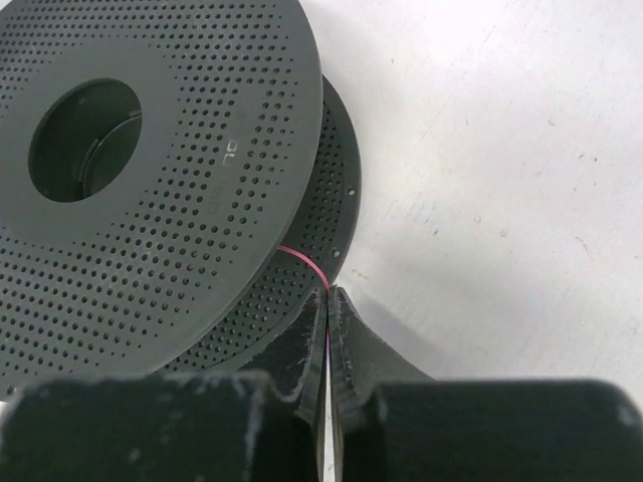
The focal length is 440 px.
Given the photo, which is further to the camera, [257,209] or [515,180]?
[515,180]

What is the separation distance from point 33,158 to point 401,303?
16.9 centimetres

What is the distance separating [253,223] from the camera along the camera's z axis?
139 mm

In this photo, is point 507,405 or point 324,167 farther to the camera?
point 324,167

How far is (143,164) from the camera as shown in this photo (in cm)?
16.0

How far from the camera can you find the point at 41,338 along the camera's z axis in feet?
0.488

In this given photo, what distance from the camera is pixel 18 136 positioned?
0.184 meters

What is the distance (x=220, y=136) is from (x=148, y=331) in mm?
71

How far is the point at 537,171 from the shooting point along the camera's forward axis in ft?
0.610

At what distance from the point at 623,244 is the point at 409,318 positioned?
0.299 ft

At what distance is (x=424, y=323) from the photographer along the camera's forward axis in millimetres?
181

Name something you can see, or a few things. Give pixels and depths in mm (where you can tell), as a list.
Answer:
- spool (207, 201): 146 mm
- cable (316, 268)

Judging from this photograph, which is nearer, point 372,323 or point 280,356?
point 280,356

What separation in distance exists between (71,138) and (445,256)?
177 mm

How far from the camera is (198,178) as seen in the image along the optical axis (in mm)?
150

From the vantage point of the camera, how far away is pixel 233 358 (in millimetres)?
194

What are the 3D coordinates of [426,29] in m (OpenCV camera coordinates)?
(0.054, -0.111, 0.221)

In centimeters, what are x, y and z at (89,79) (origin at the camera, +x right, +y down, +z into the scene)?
(-9.9, -6.9, 18.3)
